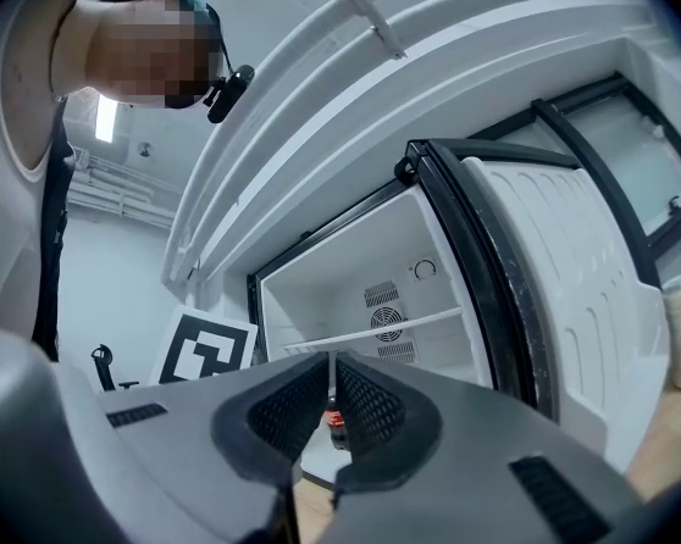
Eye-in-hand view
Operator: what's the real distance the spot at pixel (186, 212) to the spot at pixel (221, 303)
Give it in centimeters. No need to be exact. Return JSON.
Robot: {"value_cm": 86}
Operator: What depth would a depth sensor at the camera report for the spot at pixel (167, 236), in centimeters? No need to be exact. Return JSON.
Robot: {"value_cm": 190}
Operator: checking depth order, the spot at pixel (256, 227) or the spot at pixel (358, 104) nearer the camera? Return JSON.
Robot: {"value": "spot at pixel (358, 104)"}
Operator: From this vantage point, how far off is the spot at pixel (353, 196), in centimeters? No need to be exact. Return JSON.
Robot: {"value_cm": 102}
